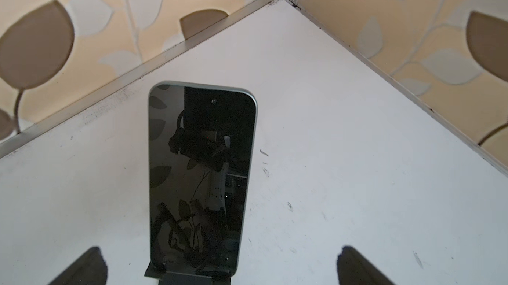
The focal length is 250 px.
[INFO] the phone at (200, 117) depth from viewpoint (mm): 159
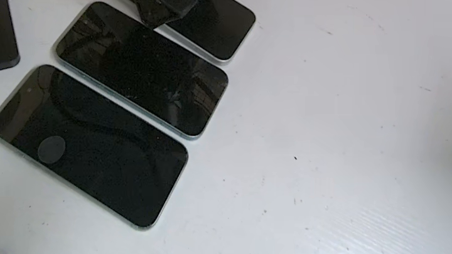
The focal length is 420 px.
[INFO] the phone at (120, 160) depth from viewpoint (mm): 328
